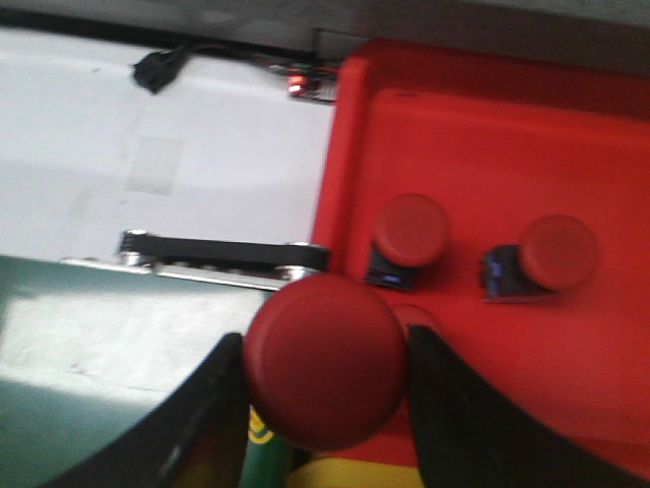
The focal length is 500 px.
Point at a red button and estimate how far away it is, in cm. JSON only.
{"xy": [326, 346], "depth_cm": 10.6}
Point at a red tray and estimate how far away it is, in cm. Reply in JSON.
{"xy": [513, 141], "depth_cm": 34.9}
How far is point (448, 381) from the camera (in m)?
0.088
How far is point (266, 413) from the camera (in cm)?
10.2
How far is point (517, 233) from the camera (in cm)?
32.7
